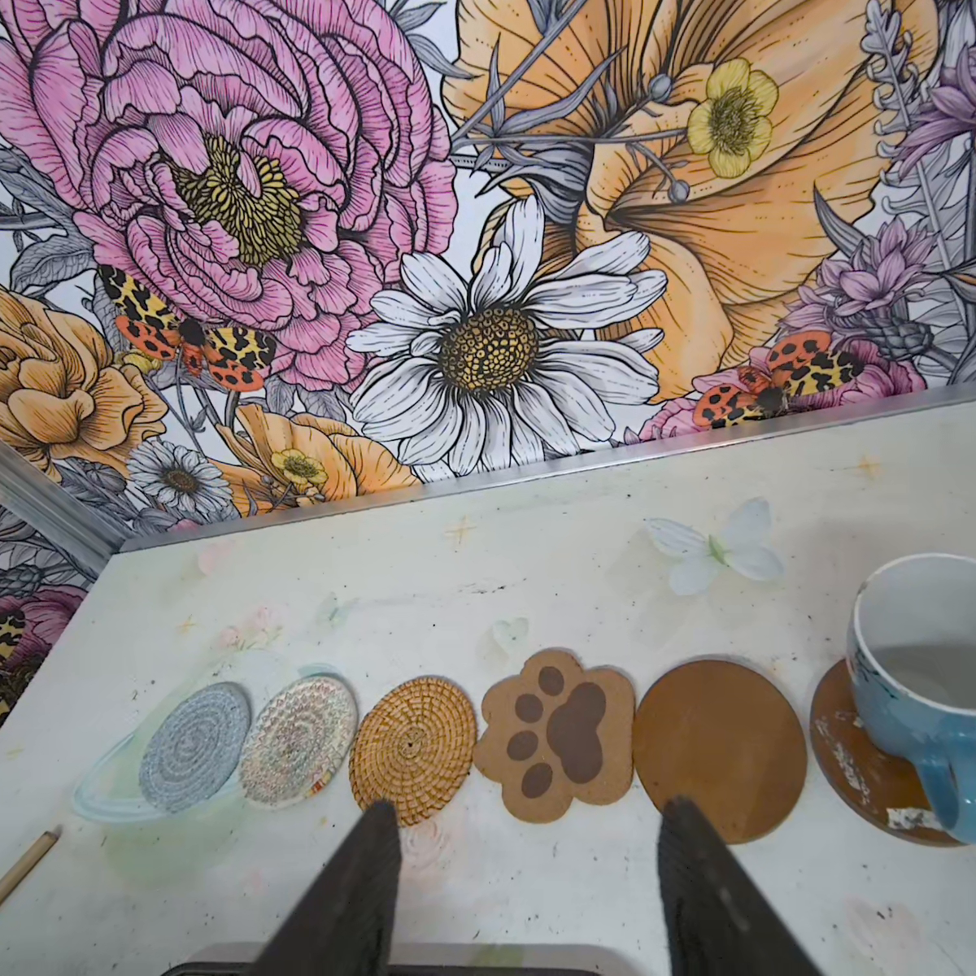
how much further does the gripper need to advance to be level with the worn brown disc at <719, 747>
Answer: 194 millimetres
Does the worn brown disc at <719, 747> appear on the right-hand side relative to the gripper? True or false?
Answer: True
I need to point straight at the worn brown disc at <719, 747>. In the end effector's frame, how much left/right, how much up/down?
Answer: 129 millimetres to the right, 200 millimetres down
